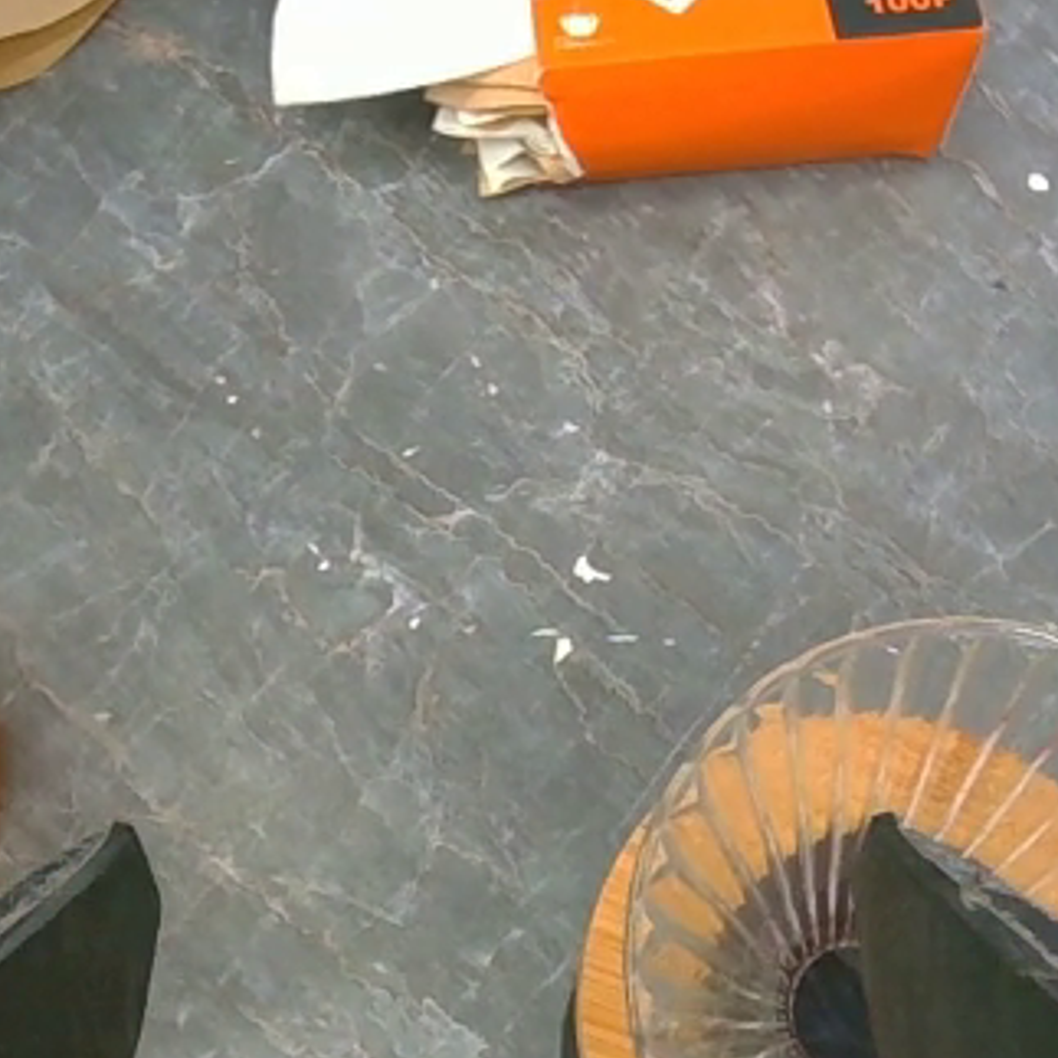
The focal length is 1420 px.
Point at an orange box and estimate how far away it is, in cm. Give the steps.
Pixel: (807, 63)
Endpoints: (538, 49), (983, 35)
Apparent size = sqrt((983 - 538)^2 + (49 - 35)^2) = 445 px
Actual size: about 12.9 cm
Distance from the camera = focal length * actual size / apparent size = 1420 * 12.9 / 445 = 41.2 cm
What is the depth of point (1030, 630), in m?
0.197
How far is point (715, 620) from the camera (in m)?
0.406
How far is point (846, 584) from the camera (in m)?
0.412
